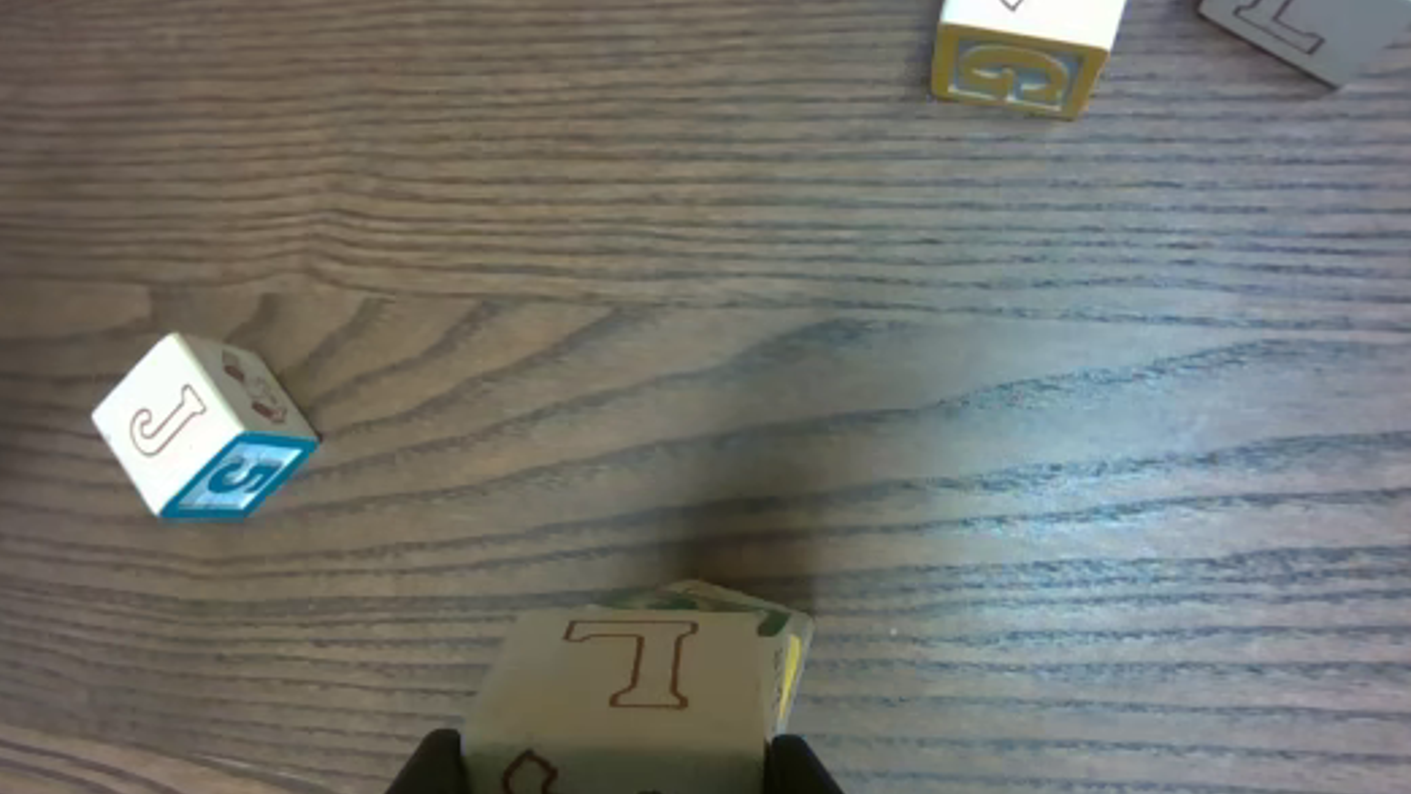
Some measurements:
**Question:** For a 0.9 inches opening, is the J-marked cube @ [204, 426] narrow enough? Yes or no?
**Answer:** no

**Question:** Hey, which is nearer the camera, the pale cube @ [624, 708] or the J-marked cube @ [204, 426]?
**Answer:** The pale cube sits closer.

